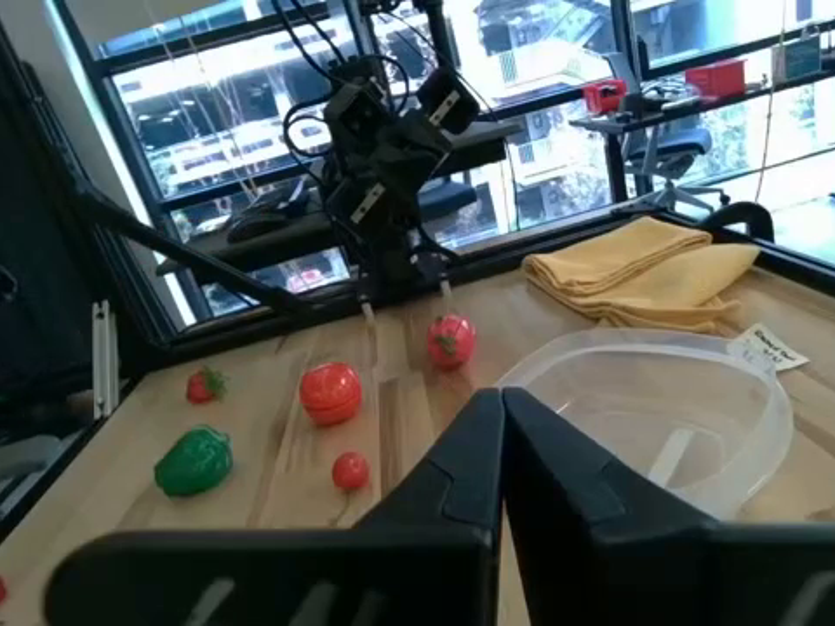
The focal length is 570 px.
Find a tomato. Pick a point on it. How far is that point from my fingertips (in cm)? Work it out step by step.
Where the fingertips would meet: pixel (506, 413), depth ≈ 10.9 cm
Tomato: pixel (451, 332), depth ≈ 52.7 cm
Forward = object depth - fingertip depth = 52.7 - 10.9 = 41.8 cm
Right of the fingertips ≈ -1.1 cm
Down from the fingertips ≈ -0.4 cm
Straight-line distance = √(forward² + right² + down²) = √(41.8² + (-1.1)² + (-0.4)²) = 41.8 cm
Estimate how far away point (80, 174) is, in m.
0.703
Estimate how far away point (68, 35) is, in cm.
314.5
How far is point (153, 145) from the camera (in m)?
3.372
